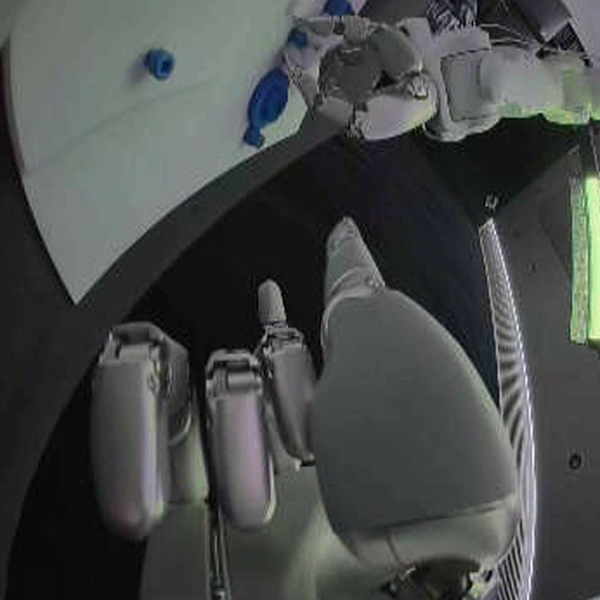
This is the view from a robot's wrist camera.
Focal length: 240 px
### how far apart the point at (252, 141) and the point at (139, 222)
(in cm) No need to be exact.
roughly 15cm

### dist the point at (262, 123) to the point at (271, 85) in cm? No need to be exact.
roughly 4cm

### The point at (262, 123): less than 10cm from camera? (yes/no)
no

